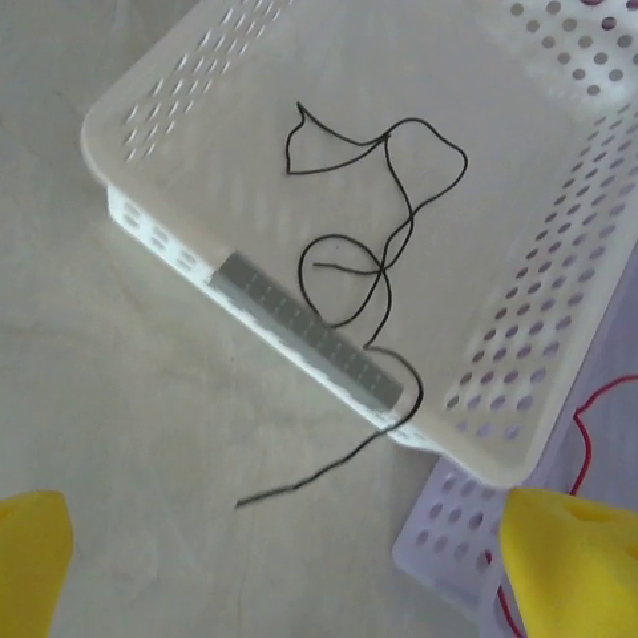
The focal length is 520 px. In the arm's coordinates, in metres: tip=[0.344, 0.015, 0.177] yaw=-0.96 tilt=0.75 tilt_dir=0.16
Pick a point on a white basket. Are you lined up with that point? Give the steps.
White basket: at (554, 305)
Where the gripper would land, going straight down: (153, 466)
Gap right in the picture ~ 0.179 m
Gap up in the picture ~ 0.074 m
Picture right, in the arm's axes = (cos(yaw), sin(yaw)) = (cos(-0.96), sin(-0.96)) = (0.574, -0.819)
Picture up, in the arm's axes = (-sin(yaw), cos(yaw)) = (0.819, 0.574)
Move = gap right * picture right + gap up * picture up = 0.179 * (0.574, -0.819) + 0.074 * (0.819, 0.574) = (0.163, -0.104) m
New position = tip + move = (0.344, 0.015) + (0.163, -0.104) = (0.507, -0.089) m
Distance to move = sqrt(0.163**2 + (-0.104)**2) = 0.193 m
Lined up (within 0.02 m)? 0.193 >= 0.02, so no
